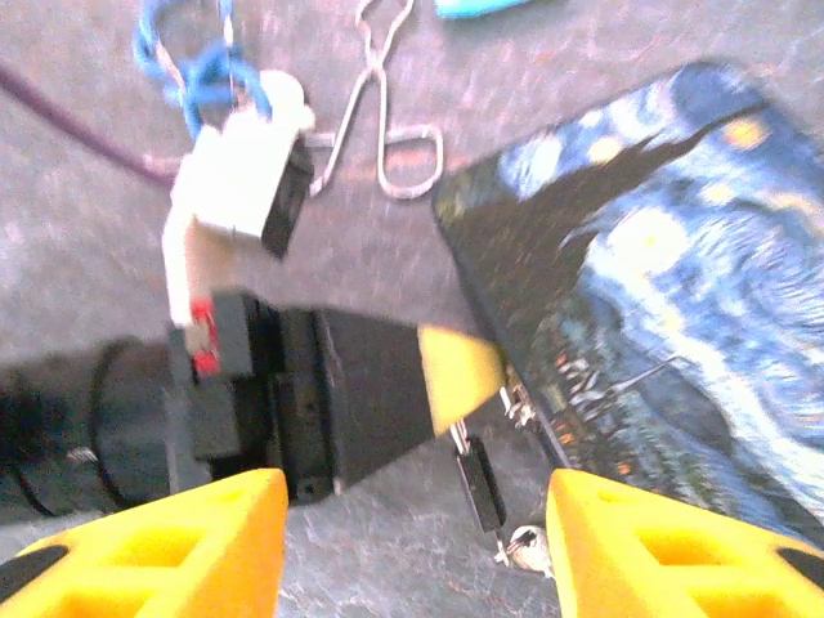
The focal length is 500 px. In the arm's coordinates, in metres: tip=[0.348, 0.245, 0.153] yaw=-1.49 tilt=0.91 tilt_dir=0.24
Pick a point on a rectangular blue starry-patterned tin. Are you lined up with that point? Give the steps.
Rectangular blue starry-patterned tin: pixel (636, 245)
Where the gripper would land if lowered vertically: (483, 519)
Offset right in the picture ≈ 0.063 m
Offset up in the picture ≈ 0.080 m
Picture right, in the arm's axes = (cos(yaw), sin(yaw)) = (cos(-1.49), sin(-1.49)) = (0.081, -0.997)
Picture up, in the arm's axes = (-sin(yaw), cos(yaw)) = (0.997, 0.081)
Move = offset right * picture right + offset up * picture up = 0.063 * (0.081, -0.997) + 0.080 * (0.997, 0.081) = (0.085, -0.056) m
Goal = tip + move = (0.348, 0.245) + (0.085, -0.056) = (0.433, 0.189) m
Length of the move = sqrt(0.085^2 + (-0.056)^2) = 0.102 m
Lined up (within 0.02 m)? 0.102 >= 0.02, so no
